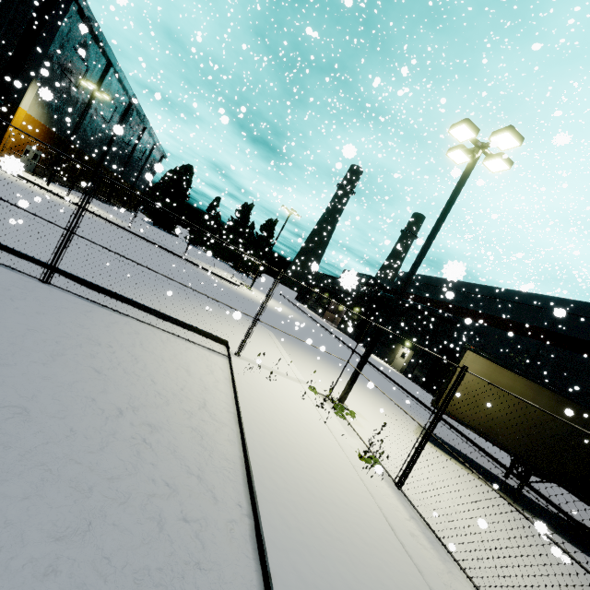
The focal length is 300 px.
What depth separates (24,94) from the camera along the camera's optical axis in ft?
81.7

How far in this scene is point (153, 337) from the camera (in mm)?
7488

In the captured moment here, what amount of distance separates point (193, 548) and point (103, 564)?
2.72 ft

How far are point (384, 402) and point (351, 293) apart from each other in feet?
109

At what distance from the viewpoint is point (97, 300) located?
796 centimetres

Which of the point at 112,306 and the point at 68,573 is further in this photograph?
the point at 112,306

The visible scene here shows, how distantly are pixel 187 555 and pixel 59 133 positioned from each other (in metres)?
43.4

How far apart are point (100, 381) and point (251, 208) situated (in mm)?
59433

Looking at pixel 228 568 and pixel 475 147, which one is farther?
pixel 475 147

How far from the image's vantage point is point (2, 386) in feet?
12.2

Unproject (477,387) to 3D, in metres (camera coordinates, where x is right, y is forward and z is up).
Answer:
(6.92, 11.15, -3.50)

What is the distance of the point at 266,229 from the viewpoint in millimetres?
56594

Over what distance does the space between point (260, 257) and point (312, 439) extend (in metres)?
53.1

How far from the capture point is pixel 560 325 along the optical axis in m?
18.9

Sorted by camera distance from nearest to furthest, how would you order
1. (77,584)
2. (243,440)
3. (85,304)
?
(77,584) → (243,440) → (85,304)

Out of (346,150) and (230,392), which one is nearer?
(346,150)

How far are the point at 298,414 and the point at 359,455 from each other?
65.8 inches

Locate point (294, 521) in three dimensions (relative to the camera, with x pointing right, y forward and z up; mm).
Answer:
(-6, 3855, -2958)

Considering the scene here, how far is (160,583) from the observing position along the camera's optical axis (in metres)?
2.60

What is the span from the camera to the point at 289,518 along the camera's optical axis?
12.7ft

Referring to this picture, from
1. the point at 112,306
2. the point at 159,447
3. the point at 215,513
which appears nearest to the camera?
the point at 215,513

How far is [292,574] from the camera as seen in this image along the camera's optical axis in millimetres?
3139

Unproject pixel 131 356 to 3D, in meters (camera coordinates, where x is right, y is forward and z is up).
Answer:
(-3.35, 6.05, -1.26)
